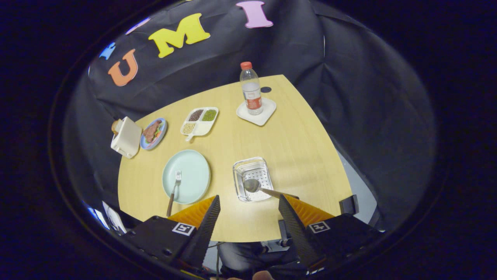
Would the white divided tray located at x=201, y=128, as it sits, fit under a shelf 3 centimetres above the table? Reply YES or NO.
YES
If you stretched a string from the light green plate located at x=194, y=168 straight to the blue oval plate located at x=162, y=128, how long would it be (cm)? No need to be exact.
Around 34 centimetres, point to point.
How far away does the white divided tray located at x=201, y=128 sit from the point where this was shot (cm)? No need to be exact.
Roughly 47 centimetres from the viewpoint.
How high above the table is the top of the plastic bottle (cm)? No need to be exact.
It reaches 22 centimetres.
